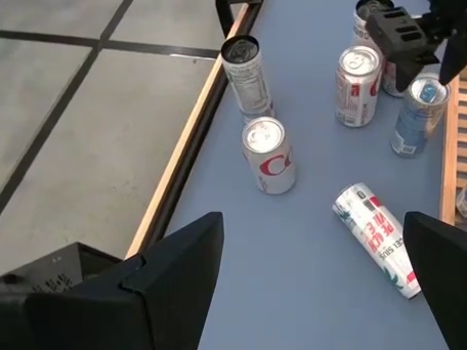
<question>If the blue-topped can seen at (426, 93) and the white can seen at (266, 146) are sorted by x with reverse=True, which ends up last, the blue-topped can seen at (426, 93) or the white can seen at (266, 146)?</question>
<answer>the white can</answer>
<question>Scanning the picture left to right like English text, which would you reach first, the blue-topped can seen at (426, 93) or the white can seen at (266, 146)?</question>
<answer>the white can</answer>
